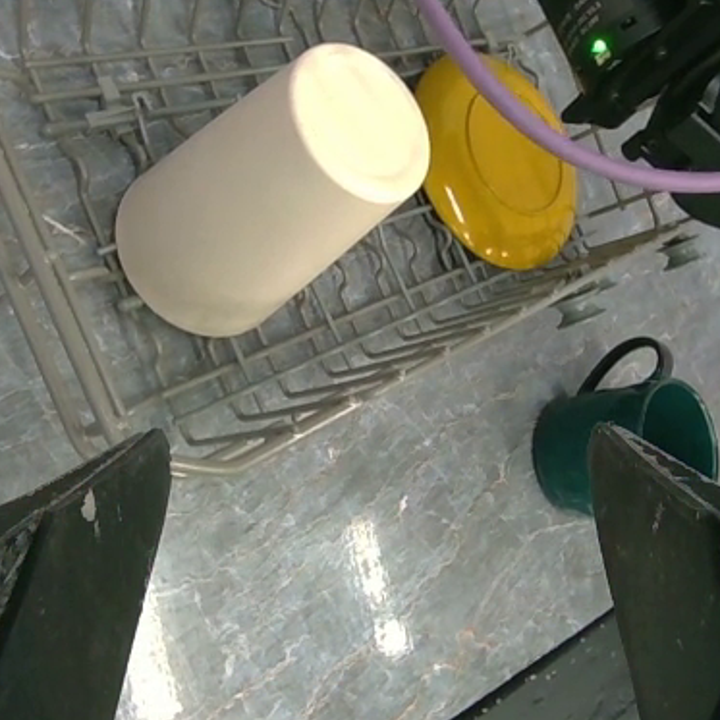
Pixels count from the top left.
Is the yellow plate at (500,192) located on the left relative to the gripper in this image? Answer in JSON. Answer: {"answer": false}
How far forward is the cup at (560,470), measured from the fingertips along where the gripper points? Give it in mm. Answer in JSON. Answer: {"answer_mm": 167}
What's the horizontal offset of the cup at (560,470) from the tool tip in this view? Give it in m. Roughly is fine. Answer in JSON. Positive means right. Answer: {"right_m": 0.11}
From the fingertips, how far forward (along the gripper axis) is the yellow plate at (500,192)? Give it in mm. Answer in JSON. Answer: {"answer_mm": 297}
